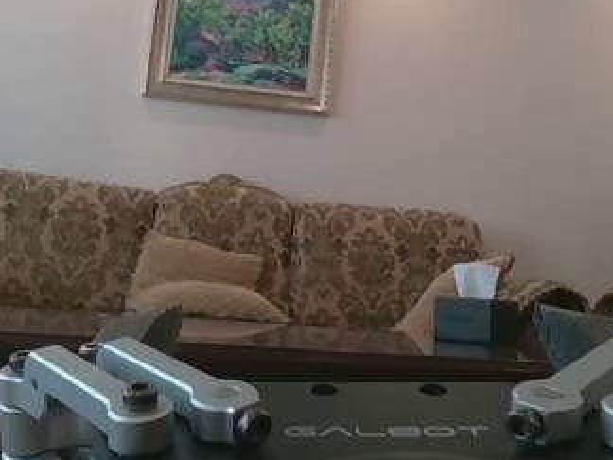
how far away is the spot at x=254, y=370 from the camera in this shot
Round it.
1.0 m
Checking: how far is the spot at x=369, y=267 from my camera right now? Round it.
2.9 m
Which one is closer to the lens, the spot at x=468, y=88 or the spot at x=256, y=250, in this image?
the spot at x=256, y=250
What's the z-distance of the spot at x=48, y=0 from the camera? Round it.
3.1 m
